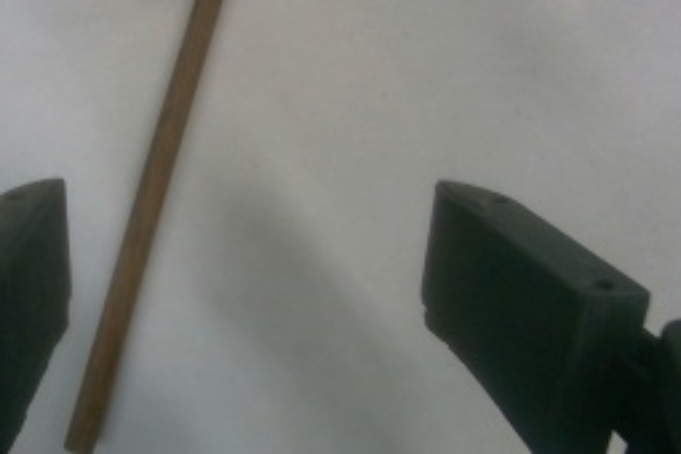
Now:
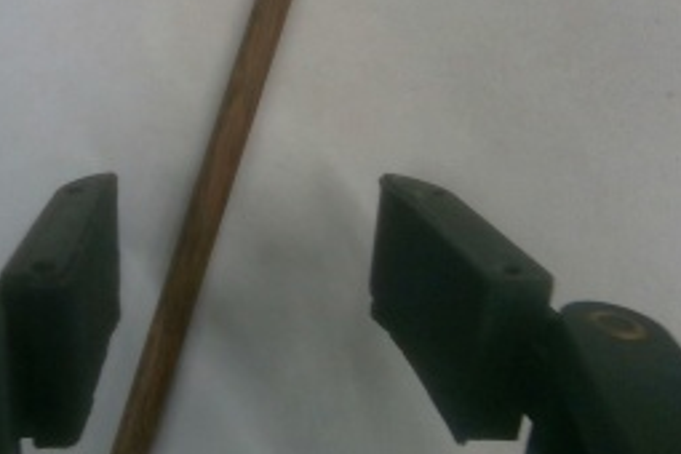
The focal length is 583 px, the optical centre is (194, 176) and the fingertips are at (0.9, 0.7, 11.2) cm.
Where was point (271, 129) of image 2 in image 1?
[198, 148]
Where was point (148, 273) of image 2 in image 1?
[99, 270]
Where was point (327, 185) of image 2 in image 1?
[252, 193]
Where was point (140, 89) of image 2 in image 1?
[91, 118]
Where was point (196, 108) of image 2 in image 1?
[137, 132]
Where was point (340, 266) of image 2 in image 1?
[285, 262]
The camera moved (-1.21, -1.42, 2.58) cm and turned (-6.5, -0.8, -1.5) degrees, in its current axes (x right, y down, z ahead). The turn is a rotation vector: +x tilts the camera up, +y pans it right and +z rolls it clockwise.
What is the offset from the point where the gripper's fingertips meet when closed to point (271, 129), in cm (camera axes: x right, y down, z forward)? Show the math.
Same point in image 1: (198, 148)
Lens distortion: small
With the camera's turn undone = (198, 148) rotated by (6.5, 0.8, 1.5) degrees = (208, 81)
Disparity in x = 208 - 271 = -63 px
Pixels from centre = 208 - 194 = 14 px
Depth = (focal length · move right - pixels from centre · move ahead) / disparity = (583 · (-1.21) - 14 · 2.58) / (-63) = (-705.43 - 36.12) / (-63) = -741.55 / (-63) = 11.8 cm
Right of the camera = (x - centre x) · depth / focal length = (271 - 194) · 11.8 / 583 = 1.6 cm
Down from the camera = (y - centre y) · depth / focal length = (129 - 176) · 11.8 / 583 = -1.0 cm
Offset = (right, down, depth) - fingertips = (1.6, -1.0, 11.8) - (0.9, 0.7, 11.2) = (0.7, -1.7, 0.6) cm
If I closed now, would that point be between the fingertips? maybe
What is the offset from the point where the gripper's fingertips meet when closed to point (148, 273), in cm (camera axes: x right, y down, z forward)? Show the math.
Same point in image 1: (99, 270)
Lens distortion: small
With the camera's turn undone = (99, 270) rotated by (6.5, 0.8, 1.5) degrees = (107, 201)
Disparity in y = 201 - 273 = -72 px
Pixels from centre = 201 - 176 = 25 px
Depth = (focal length · move down - pixels from centre · move ahead) / disparity = (583 · (-1.42) - 25 · 2.58) / (-72) = (-827.86 - 64.5) / (-72) = -892.36 / (-72) = 12.4 cm
Right of the camera = (x - centre x) · depth / focal length = (148 - 194) · 12.4 / 583 = -1.0 cm
Down from the camera = (y - centre y) · depth / focal length = (273 - 176) · 12.4 / 583 = 2.1 cm
Offset = (right, down, depth) - fingertips = (-1.0, 2.1, 12.4) - (0.9, 0.7, 11.2) = (-1.9, 1.4, 1.2) cm
If I closed now, would that point be between the fingertips? maybe
